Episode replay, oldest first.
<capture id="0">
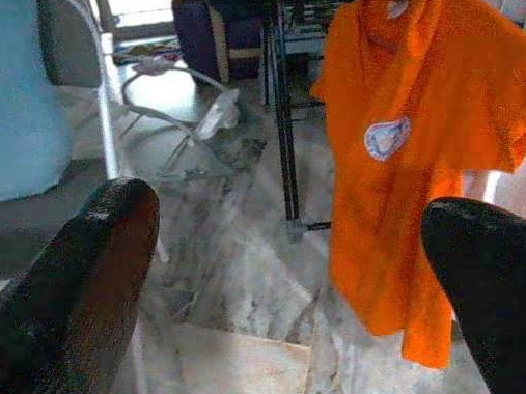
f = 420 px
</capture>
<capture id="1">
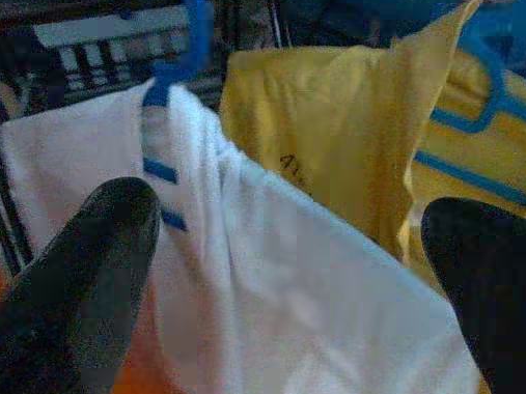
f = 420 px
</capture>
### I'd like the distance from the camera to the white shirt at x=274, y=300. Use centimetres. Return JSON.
{"estimate_cm": 25.9}

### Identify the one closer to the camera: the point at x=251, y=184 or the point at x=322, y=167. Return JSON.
{"estimate": "point at x=251, y=184"}

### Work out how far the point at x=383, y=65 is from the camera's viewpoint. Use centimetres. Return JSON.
{"estimate_cm": 33.7}

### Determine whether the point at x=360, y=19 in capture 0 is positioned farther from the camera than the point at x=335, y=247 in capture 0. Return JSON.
{"estimate": false}

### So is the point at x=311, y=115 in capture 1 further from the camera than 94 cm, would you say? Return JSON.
{"estimate": false}

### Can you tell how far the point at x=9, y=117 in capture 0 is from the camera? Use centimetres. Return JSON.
{"estimate_cm": 68.7}

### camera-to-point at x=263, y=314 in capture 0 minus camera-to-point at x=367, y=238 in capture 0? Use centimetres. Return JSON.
{"estimate_cm": 23.8}

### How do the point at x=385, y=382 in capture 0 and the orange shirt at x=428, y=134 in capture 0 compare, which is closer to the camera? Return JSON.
{"estimate": "orange shirt at x=428, y=134 in capture 0"}

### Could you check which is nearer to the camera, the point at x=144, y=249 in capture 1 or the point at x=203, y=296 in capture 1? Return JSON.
{"estimate": "point at x=144, y=249 in capture 1"}

